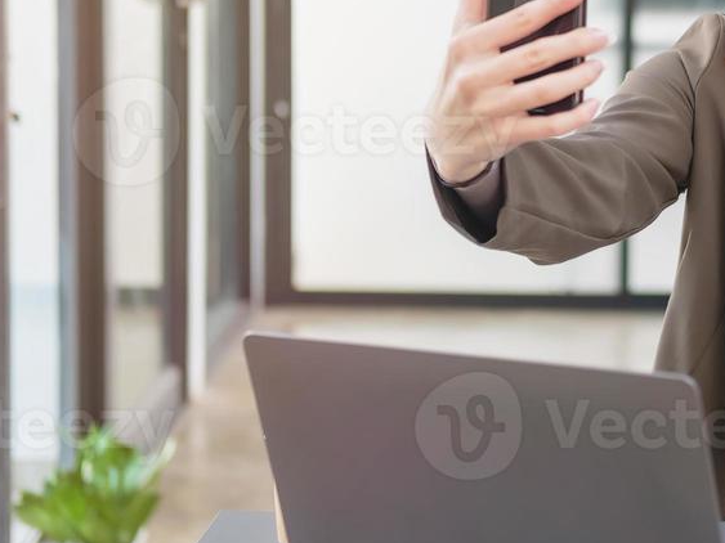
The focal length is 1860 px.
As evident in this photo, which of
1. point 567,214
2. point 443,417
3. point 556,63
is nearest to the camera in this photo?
point 443,417

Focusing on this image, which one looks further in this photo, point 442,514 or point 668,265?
point 668,265

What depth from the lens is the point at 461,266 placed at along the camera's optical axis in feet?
19.9

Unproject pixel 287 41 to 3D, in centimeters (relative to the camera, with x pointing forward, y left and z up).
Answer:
(592, 24, 73)

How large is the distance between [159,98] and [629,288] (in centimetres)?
217

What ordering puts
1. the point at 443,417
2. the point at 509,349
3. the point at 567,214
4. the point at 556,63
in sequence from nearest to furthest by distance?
the point at 443,417, the point at 556,63, the point at 567,214, the point at 509,349

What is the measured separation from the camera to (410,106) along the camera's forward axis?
597 centimetres

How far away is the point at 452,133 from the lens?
1.40 metres

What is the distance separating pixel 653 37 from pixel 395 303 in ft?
3.93

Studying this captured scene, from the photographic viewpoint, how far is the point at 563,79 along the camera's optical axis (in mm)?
1326

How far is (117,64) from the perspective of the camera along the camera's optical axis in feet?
12.6

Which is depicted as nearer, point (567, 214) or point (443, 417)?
point (443, 417)

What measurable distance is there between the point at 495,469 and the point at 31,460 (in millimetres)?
2406

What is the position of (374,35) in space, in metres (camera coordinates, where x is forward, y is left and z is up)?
(5.91, -0.04, 0.75)

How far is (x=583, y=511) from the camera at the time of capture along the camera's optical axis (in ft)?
3.40

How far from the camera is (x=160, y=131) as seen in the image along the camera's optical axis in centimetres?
432

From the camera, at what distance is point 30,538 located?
3.30 meters

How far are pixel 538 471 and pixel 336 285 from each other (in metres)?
5.07

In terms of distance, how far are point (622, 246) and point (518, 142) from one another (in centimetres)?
461

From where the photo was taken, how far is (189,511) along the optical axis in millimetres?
3912

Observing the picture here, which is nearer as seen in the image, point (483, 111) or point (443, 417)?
point (443, 417)

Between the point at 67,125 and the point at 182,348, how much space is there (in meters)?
1.28

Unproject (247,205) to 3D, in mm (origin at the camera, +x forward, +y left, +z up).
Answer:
(5970, 361, 212)
